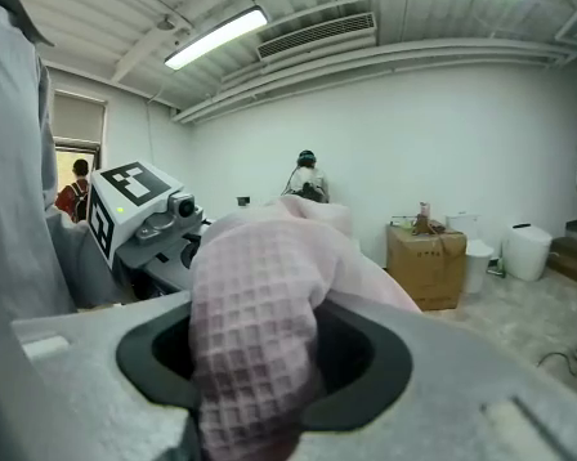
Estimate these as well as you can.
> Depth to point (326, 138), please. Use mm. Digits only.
2244
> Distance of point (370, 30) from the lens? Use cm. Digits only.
120.1
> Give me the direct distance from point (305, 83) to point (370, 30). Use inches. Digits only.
42.0
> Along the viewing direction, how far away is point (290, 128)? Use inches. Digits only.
93.3
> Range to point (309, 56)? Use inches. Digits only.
62.0
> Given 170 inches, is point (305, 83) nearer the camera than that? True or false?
True
